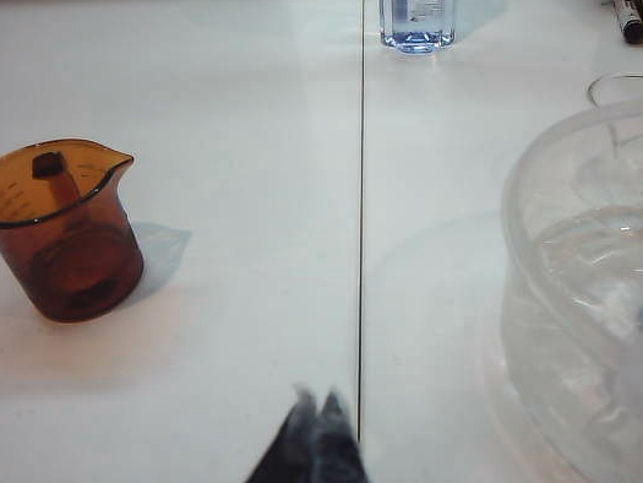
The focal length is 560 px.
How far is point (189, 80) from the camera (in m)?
0.422
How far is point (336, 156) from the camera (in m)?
0.340
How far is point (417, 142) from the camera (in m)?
0.349
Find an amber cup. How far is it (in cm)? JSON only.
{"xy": [78, 259], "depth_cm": 23.4}
